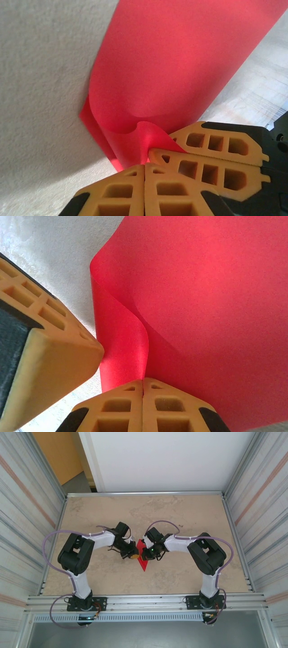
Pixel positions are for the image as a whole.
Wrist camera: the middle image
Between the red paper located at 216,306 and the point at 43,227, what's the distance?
That's roughly 11.5 centimeters.
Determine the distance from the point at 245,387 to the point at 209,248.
roughly 5.3 centimeters
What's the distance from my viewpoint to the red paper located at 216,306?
I'd estimate 6.6 centimeters.
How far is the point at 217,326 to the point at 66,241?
Straight line: 9.5 centimeters.
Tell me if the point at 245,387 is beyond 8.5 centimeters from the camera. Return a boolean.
False
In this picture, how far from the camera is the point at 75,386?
Approximately 7.2 centimeters.
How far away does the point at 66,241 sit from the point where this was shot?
Close to 10.3 centimeters.
